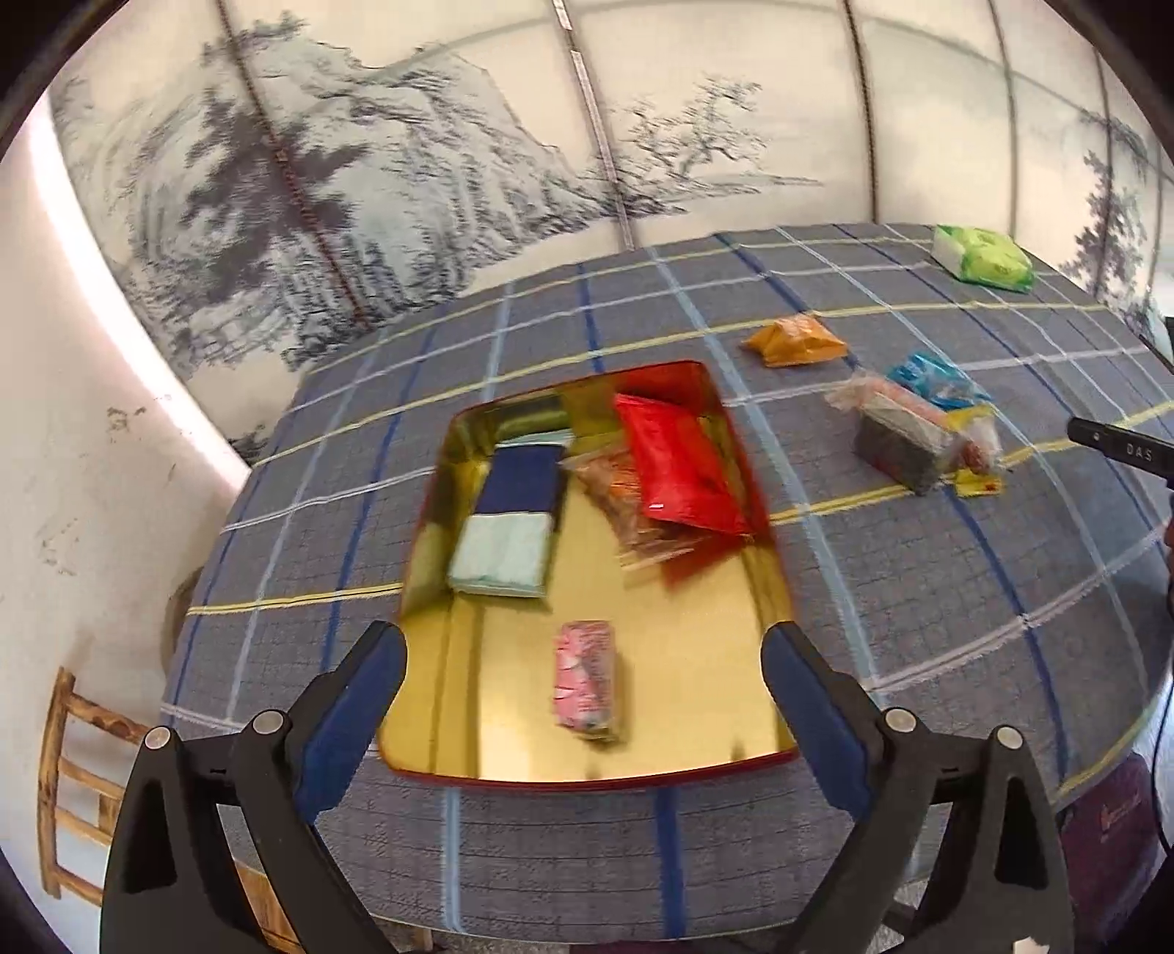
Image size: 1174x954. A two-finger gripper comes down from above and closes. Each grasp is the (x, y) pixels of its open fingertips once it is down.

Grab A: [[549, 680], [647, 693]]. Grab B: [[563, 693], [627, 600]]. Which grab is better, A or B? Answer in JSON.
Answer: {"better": "A", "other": "finger_hits_object"}

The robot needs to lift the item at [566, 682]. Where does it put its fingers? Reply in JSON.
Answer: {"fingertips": [[547, 689], [649, 686]]}

